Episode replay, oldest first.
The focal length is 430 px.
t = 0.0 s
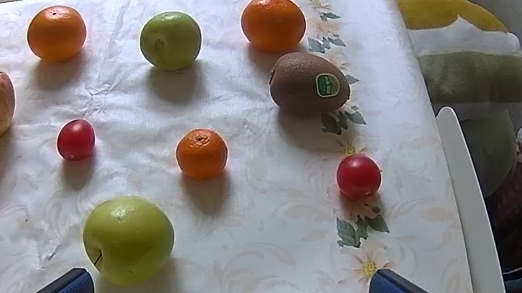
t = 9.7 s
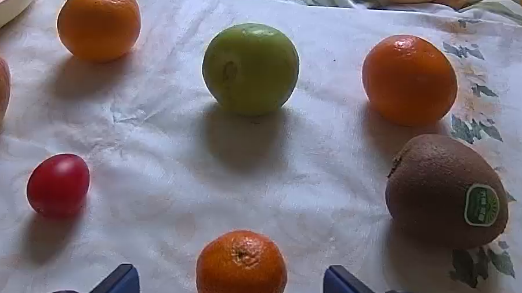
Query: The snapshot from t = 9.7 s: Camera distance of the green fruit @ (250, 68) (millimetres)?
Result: 217 mm
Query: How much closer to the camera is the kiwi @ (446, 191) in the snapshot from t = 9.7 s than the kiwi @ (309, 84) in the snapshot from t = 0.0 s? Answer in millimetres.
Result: 145 mm
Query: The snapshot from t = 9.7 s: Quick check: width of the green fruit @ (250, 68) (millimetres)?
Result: 53 mm
